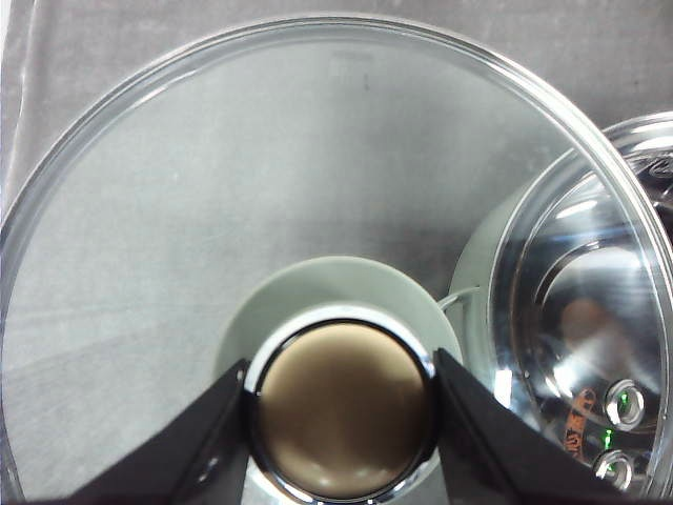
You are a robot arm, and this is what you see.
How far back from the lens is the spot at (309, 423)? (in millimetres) The depth is 101mm.
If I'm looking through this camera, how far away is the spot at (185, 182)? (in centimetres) The camera is 43.7cm from the spot at (185, 182).
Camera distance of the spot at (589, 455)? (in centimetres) Approximately 31.5cm.
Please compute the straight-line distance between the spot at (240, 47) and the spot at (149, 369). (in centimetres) I get 32.6cm.
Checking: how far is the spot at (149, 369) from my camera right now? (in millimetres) It's about 403mm away.
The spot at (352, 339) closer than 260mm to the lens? yes
